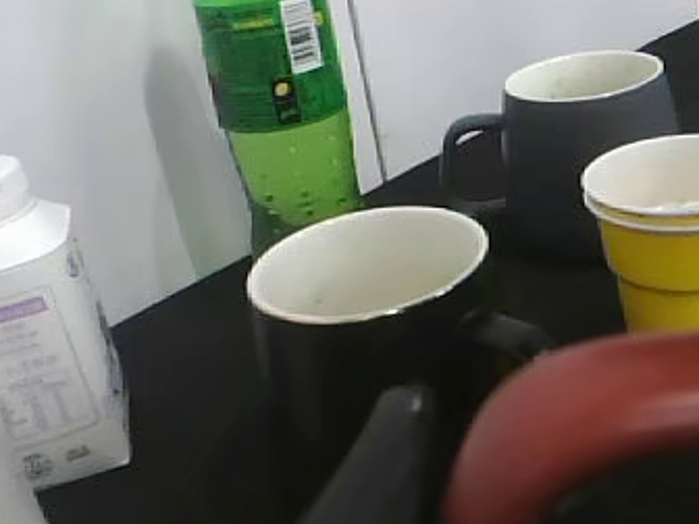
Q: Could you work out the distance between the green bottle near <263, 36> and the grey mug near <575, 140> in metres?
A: roughly 0.146 metres
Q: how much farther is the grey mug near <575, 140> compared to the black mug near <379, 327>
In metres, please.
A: roughly 0.151 metres
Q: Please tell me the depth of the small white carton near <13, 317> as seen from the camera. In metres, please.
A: roughly 0.377 metres
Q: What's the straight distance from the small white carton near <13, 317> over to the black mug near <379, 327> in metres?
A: roughly 0.147 metres
